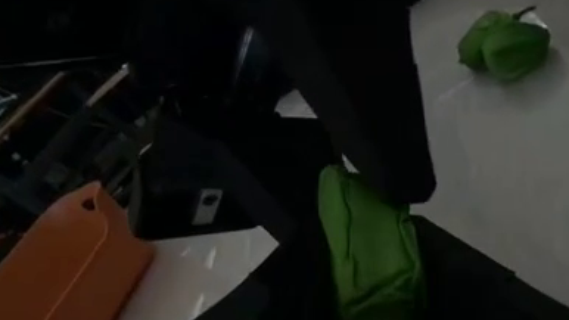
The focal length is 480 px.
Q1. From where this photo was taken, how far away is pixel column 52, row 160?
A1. Approx. 3328 millimeters

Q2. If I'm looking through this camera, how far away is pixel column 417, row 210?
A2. Approx. 254 millimeters

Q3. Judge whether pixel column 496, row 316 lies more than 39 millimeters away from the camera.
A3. Yes

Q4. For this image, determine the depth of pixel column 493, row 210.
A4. Approx. 216 millimeters

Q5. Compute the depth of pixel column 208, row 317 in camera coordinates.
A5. Approx. 63 millimeters

